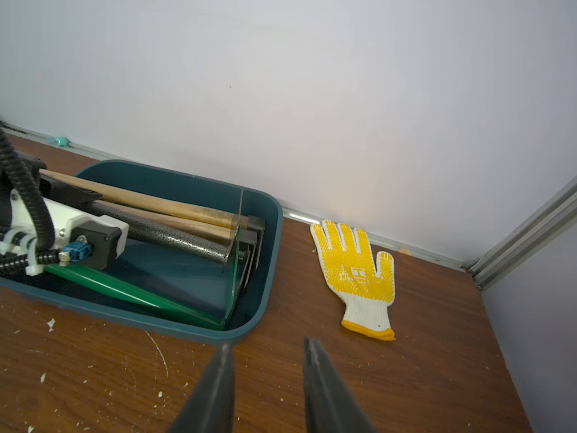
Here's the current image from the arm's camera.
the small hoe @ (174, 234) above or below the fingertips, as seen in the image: above
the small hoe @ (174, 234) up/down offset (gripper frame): down by 9.8 centimeters
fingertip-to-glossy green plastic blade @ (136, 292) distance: 27.8 centimeters
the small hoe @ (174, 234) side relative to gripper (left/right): left
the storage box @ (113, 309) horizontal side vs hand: left
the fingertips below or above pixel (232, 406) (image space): above
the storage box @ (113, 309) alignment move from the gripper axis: left by 16.8 centimeters / down by 11.3 centimeters
